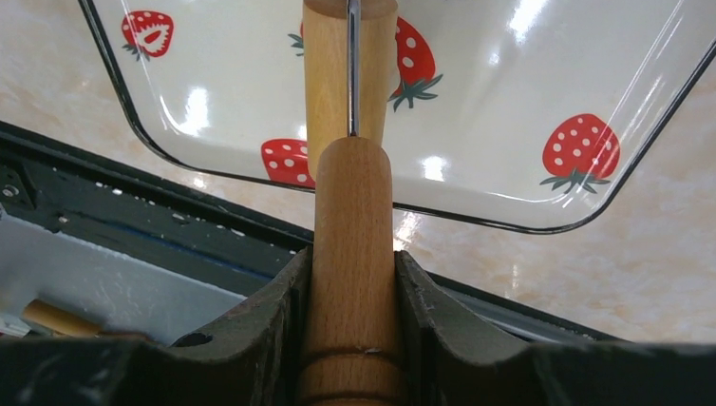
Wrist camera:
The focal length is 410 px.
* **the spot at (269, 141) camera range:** 0.319 m
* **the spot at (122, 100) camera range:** 0.313 m
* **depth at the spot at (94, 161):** 0.396 m
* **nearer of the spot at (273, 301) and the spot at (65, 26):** the spot at (273, 301)
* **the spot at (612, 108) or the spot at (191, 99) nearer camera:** the spot at (612, 108)
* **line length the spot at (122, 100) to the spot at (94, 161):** 0.118 m
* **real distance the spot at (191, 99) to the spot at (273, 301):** 0.255 m
